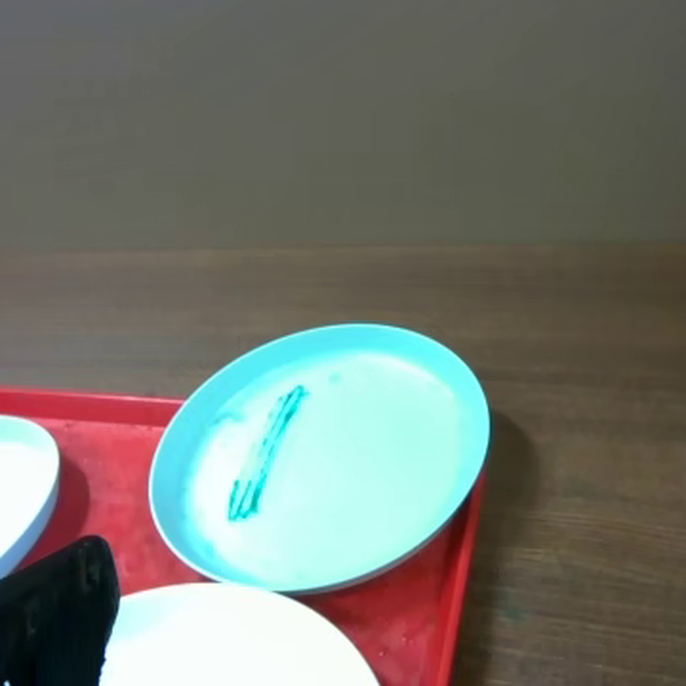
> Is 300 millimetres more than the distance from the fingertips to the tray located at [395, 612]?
yes
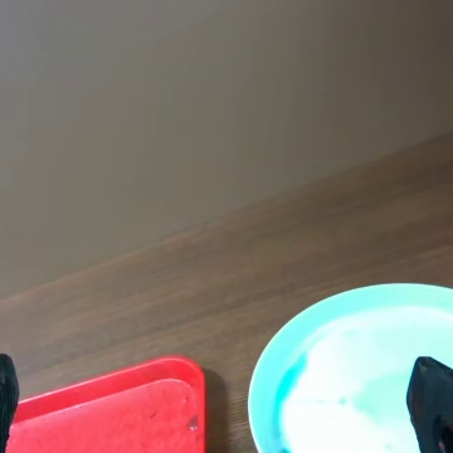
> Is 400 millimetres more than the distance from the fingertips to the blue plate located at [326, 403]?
yes
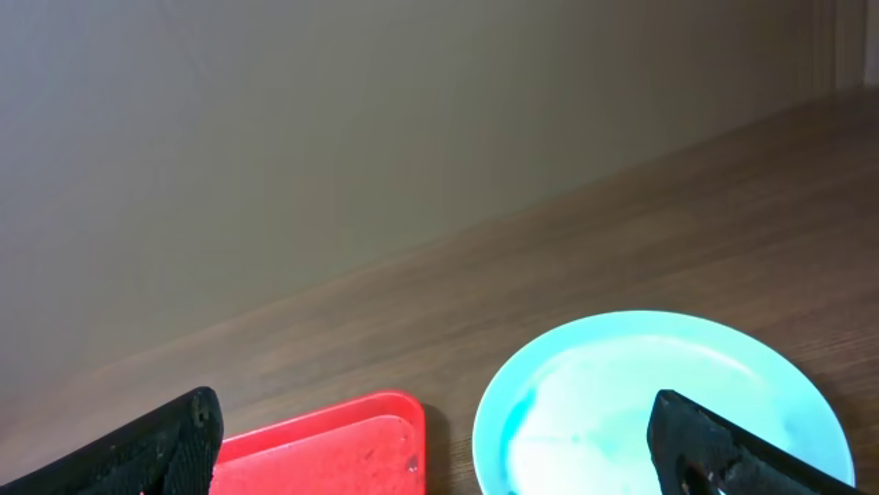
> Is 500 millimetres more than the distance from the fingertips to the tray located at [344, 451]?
yes
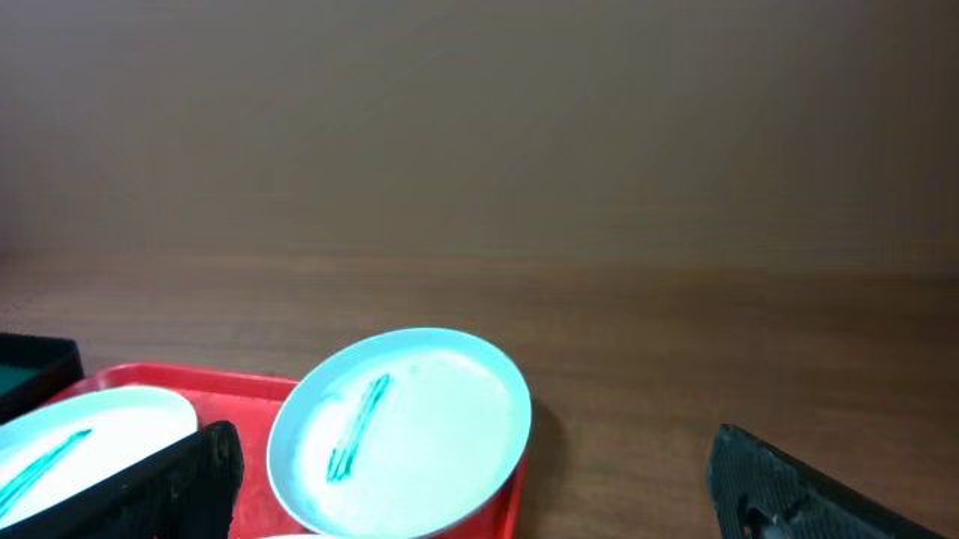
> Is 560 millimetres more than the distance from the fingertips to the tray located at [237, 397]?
yes
